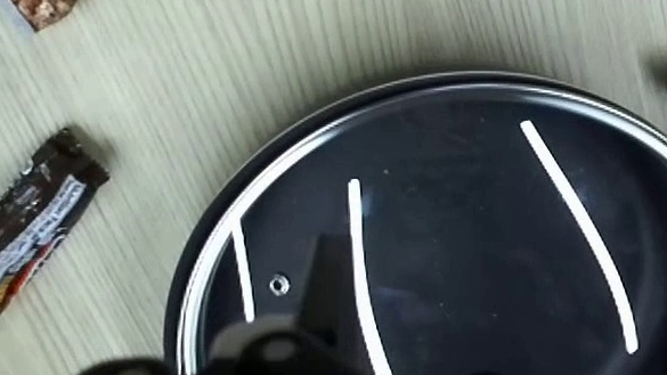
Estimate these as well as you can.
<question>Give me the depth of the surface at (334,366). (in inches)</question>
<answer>It's roughly 4.3 in from the lens.</answer>
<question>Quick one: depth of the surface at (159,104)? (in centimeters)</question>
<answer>That's 41.0 cm.</answer>
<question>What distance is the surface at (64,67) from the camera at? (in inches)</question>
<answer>Approximately 15.8 in.</answer>
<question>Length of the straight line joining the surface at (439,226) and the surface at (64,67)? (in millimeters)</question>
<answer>It comes to 198 mm.</answer>
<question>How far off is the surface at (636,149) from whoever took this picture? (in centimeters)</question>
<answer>Estimated at 39.4 cm.</answer>
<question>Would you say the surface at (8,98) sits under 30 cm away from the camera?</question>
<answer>No</answer>
